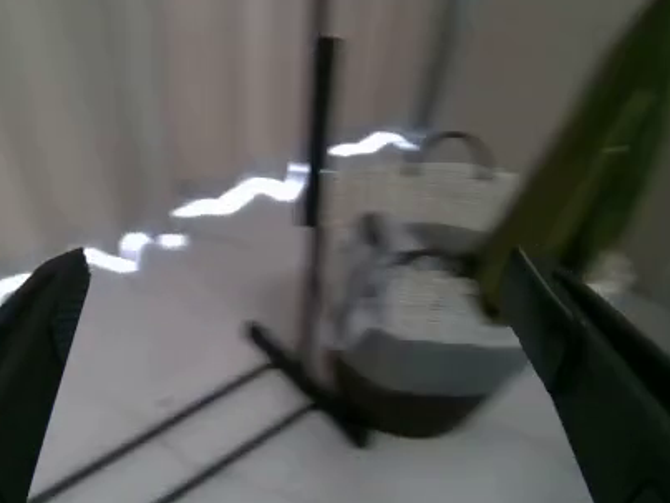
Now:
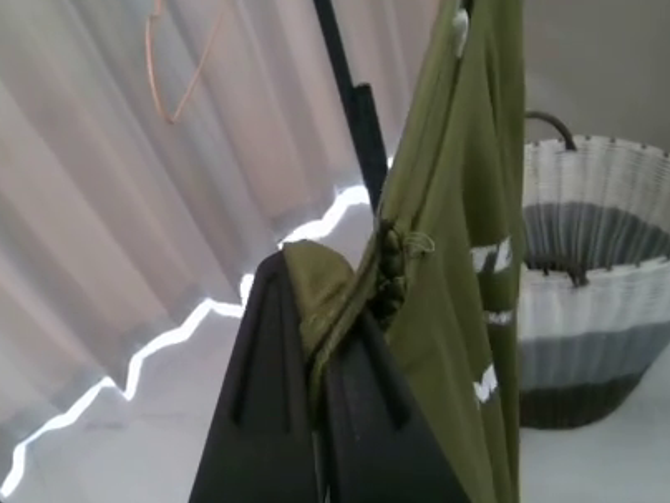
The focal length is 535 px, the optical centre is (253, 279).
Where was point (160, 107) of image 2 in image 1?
[97, 23]
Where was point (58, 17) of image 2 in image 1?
out of view
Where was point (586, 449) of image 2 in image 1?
[427, 458]
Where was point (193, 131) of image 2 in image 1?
[124, 64]
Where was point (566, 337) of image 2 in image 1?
[444, 344]
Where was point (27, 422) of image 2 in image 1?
out of view
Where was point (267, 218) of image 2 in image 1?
[174, 182]
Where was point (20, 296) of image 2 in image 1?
out of view
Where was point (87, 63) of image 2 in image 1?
out of view
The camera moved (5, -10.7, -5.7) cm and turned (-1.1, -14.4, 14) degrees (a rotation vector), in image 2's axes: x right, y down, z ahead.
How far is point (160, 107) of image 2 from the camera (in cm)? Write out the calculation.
Match in image 1: (97, 23)
Lens distortion: small
Corrected for the turn = (97, 23) rotated by (1.1, 14.4, -14) degrees = (179, 52)
Parallax in y = 52 - 107 = -55 px
Pixels from centre = 52 - 279 = -227 px
Depth = (focal length × move down - pixels from centre × move ahead) / parallax = (535 × (-10.7) - (-227) × (-5.7)) / (-55) = (-5724.5 - 1293.9) / (-55) = -7018.4 / (-55) = 127.6 cm
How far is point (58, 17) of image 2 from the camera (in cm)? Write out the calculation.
Match in image 1: out of view, so can't triangulate
Depth ≈ 110.1 cm
